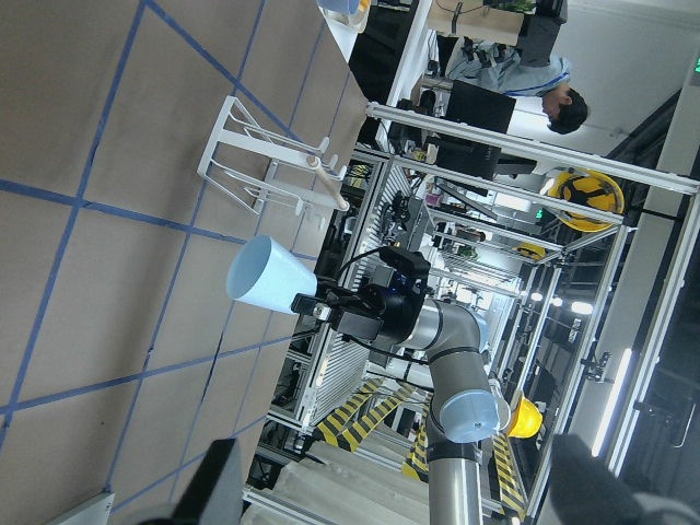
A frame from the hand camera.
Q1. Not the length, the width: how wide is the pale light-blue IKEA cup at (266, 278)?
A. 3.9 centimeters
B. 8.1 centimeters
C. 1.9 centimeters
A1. B

